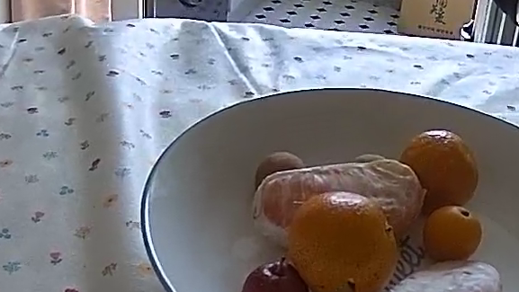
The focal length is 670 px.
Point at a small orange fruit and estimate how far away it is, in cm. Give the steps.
Pixel: (451, 230)
Opposite edges: (424, 232), (482, 232)
Span in the image = 482 - 424 = 58 px
True span ≈ 2.5 cm
Distance from the camera = focal length · true span / span in the image = 670 · 2.5 / 58 = 28.9 cm
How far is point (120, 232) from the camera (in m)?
0.276
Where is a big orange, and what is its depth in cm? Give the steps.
Pixel: (342, 239)
Opposite edges: (287, 254), (394, 237)
Span in the image = √((394 - 287)² + (254 - 237)²) = 108 px
True span ≈ 4.0 cm
Distance from the camera = focal length · true span / span in the image = 670 · 4.0 / 108 = 24.8 cm
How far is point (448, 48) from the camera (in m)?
0.530
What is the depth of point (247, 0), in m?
2.401
